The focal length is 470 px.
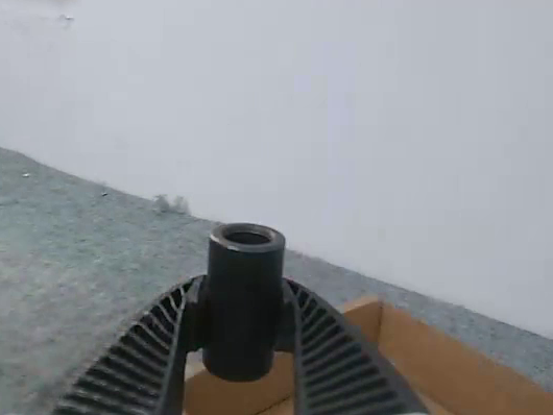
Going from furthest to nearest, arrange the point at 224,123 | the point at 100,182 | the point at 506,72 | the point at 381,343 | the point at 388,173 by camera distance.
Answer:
the point at 100,182
the point at 224,123
the point at 388,173
the point at 506,72
the point at 381,343

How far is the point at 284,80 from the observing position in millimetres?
459

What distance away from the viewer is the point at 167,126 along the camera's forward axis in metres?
0.536

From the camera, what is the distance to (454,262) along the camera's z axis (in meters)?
0.424

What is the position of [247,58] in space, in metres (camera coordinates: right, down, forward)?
(-0.029, -0.151, 0.472)

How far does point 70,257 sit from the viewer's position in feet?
1.337

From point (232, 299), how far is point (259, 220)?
1.307 ft

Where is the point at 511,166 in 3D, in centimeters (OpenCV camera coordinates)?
(19.0, -3.3, 38.2)

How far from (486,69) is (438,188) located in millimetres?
105

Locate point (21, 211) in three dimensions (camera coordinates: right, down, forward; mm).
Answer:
(-270, 4, 497)

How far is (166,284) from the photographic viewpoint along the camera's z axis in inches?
15.26

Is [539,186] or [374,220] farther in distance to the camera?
[374,220]

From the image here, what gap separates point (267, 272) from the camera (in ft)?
0.361

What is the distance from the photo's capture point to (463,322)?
406 mm

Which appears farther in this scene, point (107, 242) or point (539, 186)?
point (107, 242)

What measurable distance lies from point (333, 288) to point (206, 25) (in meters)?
0.297

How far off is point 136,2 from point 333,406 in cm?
53.5

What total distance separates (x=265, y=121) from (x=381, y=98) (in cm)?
12.1

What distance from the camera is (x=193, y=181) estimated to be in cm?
53.8

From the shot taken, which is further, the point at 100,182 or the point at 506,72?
the point at 100,182

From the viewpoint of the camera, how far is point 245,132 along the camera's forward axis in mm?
492

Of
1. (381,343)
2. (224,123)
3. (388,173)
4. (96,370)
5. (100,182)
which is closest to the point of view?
(96,370)
